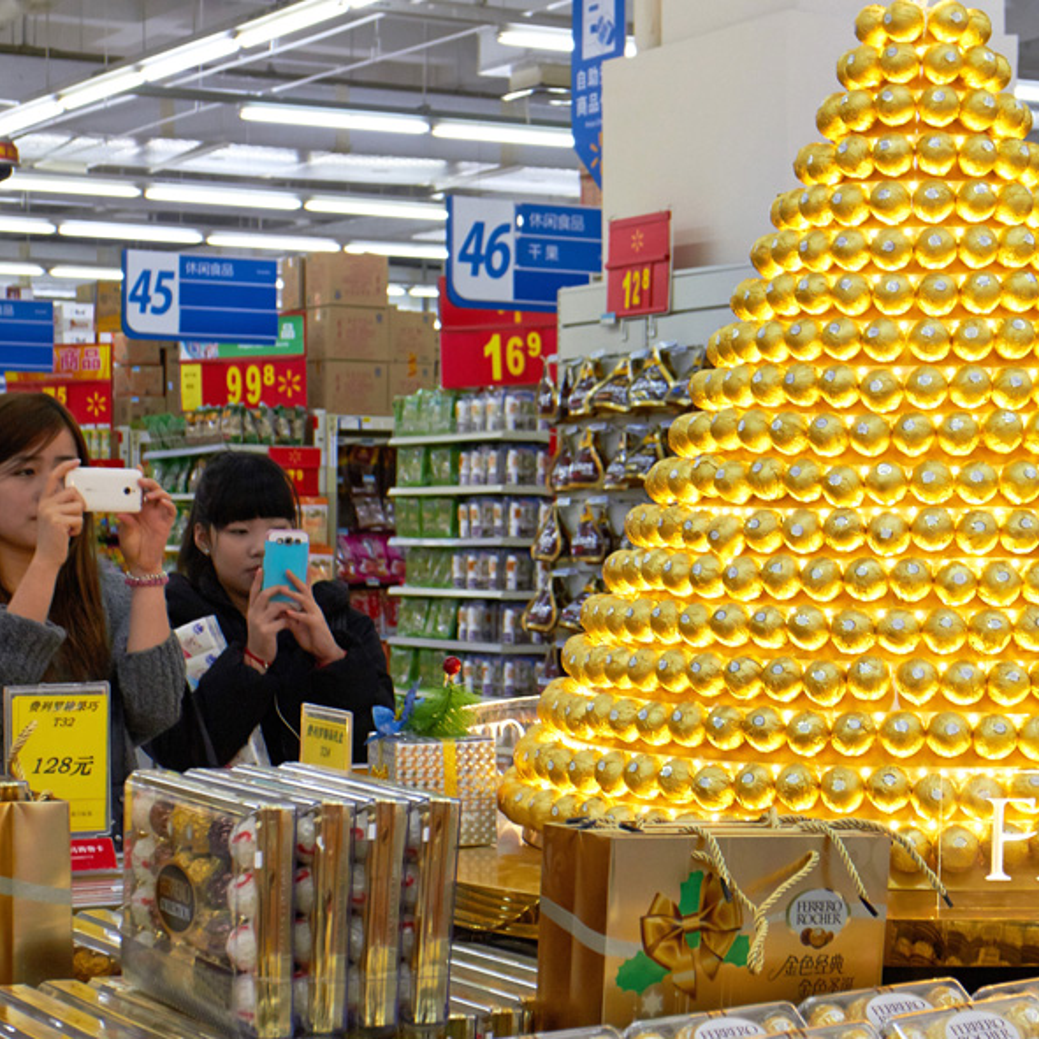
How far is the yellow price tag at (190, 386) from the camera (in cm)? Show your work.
Endpoints: (190, 363), (191, 411)
Actual span ≈ 34.0 cm
Span in pixels = sqrt((191 - 190)^2 + (411 - 363)^2) = 48 px
Focal length ≈ 1690 px
Distance = focal length * actual span / span in pixels = 1690 * 34.0 / 48 = 1197.1 cm
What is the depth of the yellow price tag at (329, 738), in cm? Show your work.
Endpoints: (326, 706), (326, 768)
Actual span ≈ 10.0 cm
Span in pixels = 768 - 706 = 62 px
Distance = focal length * actual span / span in pixels = 1690 * 10.0 / 62 = 272.6 cm
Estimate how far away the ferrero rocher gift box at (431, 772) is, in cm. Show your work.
Endpoints: (370, 773), (499, 773)
Actual span ≈ 21.0 cm
Span in pixels = 499 - 370 = 129 px
Distance = focal length * actual span / span in pixels = 1690 * 21.0 / 129 = 275.1 cm
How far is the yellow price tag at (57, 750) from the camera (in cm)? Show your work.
Endpoints: (74, 682), (74, 835)
Actual span ≈ 19.8 cm
Span in pixels = 835 - 682 = 153 px
Distance = focal length * actual span / span in pixels = 1690 * 19.8 / 153 = 218.7 cm
